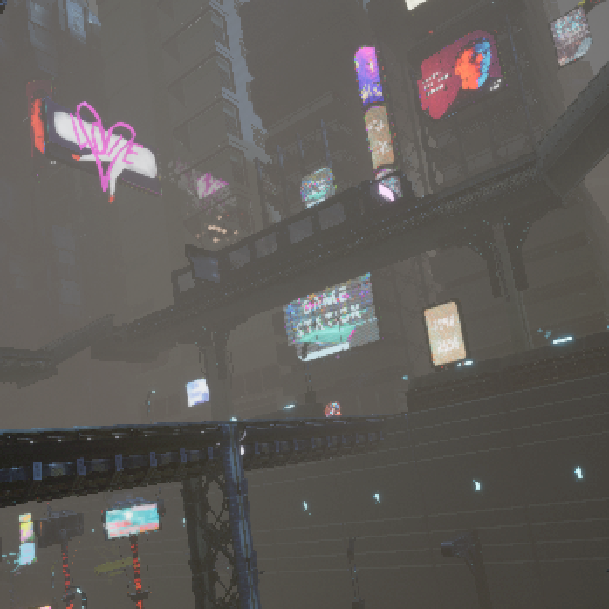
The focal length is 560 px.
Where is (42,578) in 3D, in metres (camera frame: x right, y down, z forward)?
(-24.99, 26.68, 54.04)

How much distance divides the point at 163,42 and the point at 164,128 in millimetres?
11275

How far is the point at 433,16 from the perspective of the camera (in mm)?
49225

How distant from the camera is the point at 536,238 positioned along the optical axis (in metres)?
39.6

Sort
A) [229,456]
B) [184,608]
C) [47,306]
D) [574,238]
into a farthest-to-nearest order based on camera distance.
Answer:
[47,306], [184,608], [574,238], [229,456]

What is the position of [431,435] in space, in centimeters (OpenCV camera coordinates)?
(745, 766, 3103)

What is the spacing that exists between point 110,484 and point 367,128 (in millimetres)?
39982

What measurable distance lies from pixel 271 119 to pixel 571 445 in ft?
147

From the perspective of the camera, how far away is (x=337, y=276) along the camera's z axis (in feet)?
137

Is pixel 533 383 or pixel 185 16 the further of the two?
pixel 185 16

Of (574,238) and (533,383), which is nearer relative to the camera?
(533,383)

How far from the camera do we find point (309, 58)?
56.0 m

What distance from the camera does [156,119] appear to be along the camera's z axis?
77.6 meters

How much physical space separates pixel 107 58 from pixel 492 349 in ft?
234

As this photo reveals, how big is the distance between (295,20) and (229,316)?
98.9ft

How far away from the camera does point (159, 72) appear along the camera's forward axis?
7828cm

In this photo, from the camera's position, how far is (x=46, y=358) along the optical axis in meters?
44.5

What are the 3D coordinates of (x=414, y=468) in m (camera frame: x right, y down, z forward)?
(6.54, 9.74, 31.40)

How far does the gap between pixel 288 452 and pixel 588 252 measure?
1001 inches

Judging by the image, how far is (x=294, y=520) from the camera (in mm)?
36590

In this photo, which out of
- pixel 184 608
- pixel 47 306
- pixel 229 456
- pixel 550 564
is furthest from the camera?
pixel 47 306

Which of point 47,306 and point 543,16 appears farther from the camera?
point 47,306

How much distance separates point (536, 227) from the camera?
39775 millimetres
